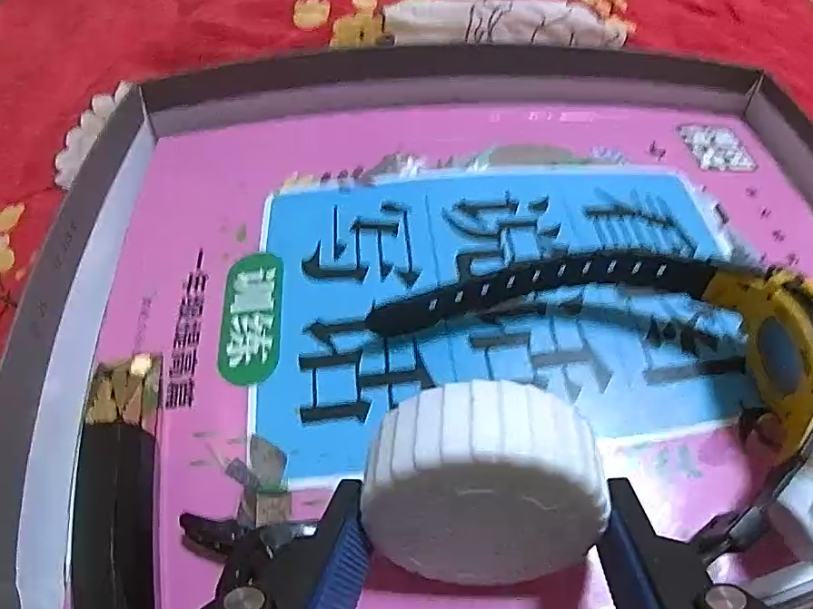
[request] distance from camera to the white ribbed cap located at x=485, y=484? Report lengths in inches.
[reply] 3.8 inches.
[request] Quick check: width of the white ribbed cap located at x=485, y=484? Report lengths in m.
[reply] Maybe 0.046 metres.
